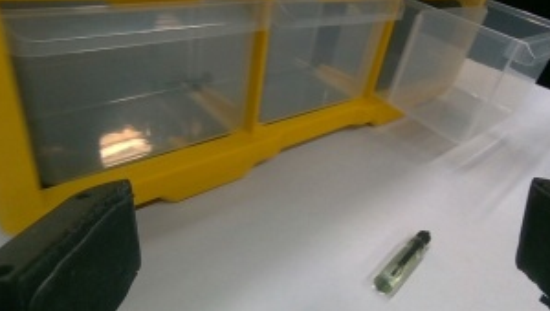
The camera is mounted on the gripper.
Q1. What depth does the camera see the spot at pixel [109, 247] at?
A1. 7 centimeters, roughly.

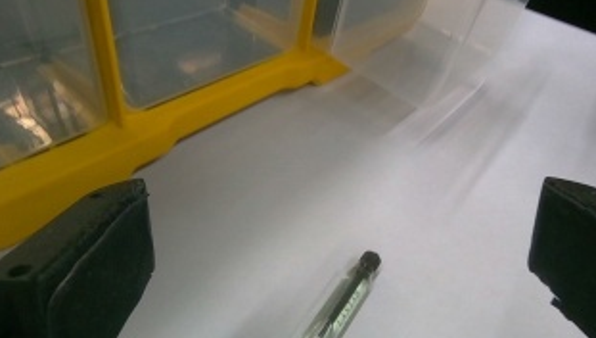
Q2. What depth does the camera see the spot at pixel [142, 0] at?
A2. 16 centimeters, roughly.

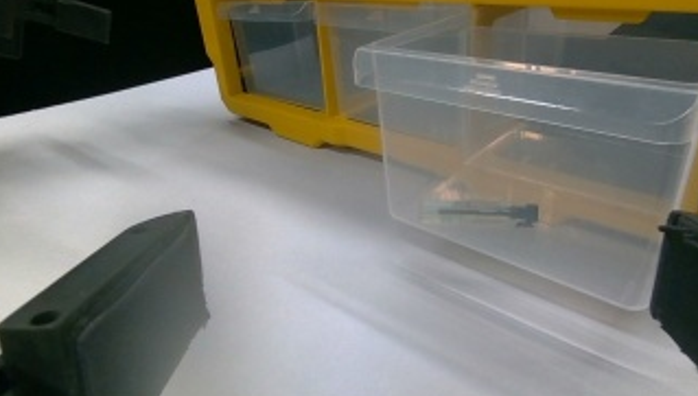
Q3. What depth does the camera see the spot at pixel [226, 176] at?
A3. 34 centimeters, roughly.

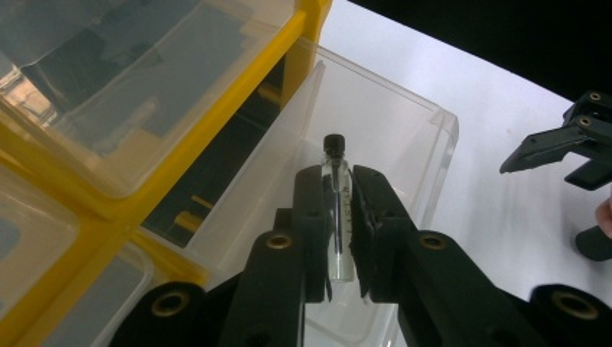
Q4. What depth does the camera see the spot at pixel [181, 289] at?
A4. 6 centimeters, roughly.

